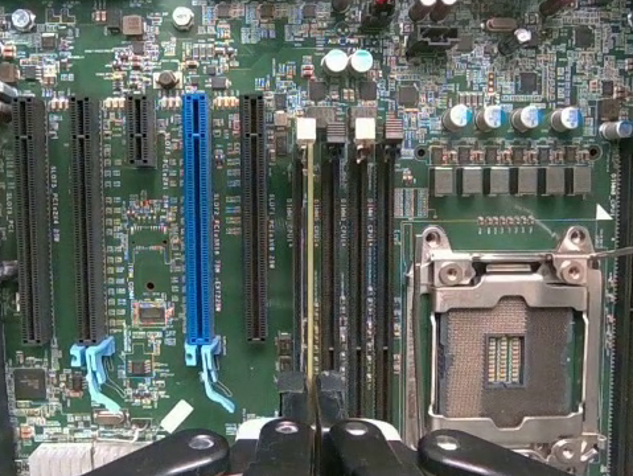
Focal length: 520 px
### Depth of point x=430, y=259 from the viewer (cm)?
roughly 20 cm

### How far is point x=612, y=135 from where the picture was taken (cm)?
roughly 20 cm

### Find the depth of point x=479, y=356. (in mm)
roughly 205 mm

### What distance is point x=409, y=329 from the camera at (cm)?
roughly 20 cm

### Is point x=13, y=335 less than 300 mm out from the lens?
yep

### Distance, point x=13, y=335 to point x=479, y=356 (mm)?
roughly 178 mm

